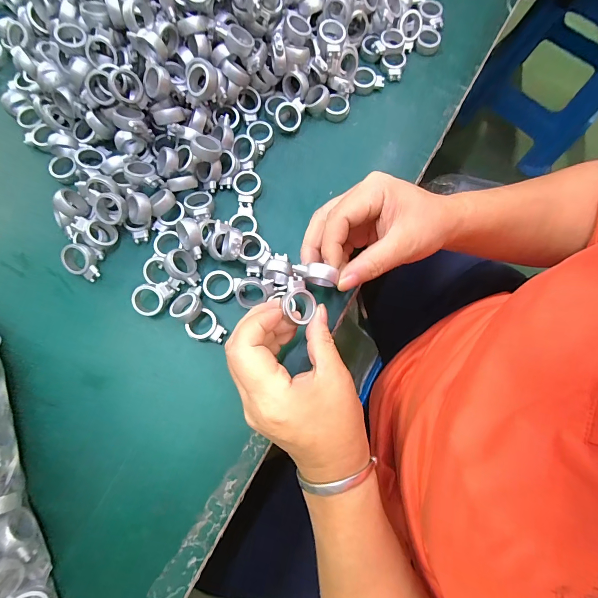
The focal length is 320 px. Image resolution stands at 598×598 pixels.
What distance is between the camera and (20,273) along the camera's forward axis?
0.941ft

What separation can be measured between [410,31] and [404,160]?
0.509 feet

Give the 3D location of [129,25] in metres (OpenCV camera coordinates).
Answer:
(-0.144, -0.232, 0.275)

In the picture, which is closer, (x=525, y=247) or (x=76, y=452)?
(x=76, y=452)

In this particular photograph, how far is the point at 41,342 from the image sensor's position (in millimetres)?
272

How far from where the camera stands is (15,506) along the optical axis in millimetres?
219

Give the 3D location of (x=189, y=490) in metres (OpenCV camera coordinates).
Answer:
(-0.083, 0.146, 0.247)

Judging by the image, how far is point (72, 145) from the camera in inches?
11.84

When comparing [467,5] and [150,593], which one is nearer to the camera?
[150,593]

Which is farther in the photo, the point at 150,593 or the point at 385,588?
the point at 150,593

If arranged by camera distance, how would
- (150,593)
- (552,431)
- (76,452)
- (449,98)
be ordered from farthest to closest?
1. (449,98)
2. (76,452)
3. (150,593)
4. (552,431)

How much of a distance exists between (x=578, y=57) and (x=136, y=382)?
1.547m

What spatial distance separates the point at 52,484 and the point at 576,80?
163.6 cm

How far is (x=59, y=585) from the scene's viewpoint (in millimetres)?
228

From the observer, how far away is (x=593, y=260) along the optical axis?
0.638 feet

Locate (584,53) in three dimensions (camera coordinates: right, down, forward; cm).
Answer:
(90.2, -77.5, 102.3)

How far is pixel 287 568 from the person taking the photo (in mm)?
415

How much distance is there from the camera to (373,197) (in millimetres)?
226

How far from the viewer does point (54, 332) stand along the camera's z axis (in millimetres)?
275

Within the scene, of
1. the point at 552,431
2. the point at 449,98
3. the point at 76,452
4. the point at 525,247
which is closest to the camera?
the point at 552,431

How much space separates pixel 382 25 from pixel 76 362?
43.5 cm

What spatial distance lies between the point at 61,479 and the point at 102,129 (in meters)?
0.298

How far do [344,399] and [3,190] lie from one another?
14.50 inches
